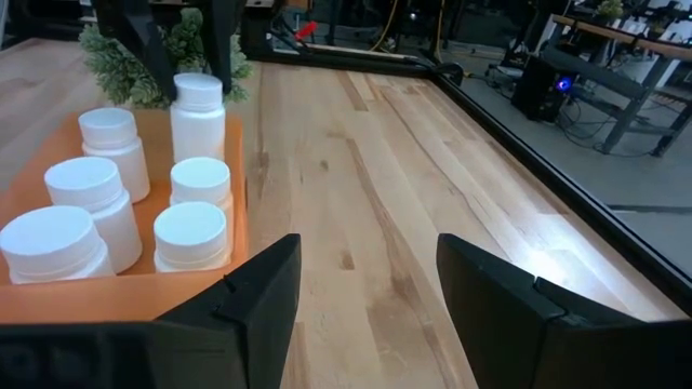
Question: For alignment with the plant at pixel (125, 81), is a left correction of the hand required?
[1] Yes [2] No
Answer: [1]

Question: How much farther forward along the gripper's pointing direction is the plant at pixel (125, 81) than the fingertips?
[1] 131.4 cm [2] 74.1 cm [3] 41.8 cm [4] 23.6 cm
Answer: [4]

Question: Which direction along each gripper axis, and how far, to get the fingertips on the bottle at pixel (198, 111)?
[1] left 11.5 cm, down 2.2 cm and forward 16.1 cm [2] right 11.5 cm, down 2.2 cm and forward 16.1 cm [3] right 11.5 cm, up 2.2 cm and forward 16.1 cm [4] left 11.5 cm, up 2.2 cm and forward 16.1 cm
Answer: [4]

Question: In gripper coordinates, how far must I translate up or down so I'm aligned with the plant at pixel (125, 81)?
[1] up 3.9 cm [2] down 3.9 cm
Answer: [1]

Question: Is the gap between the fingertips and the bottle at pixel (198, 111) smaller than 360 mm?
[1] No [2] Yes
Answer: [2]

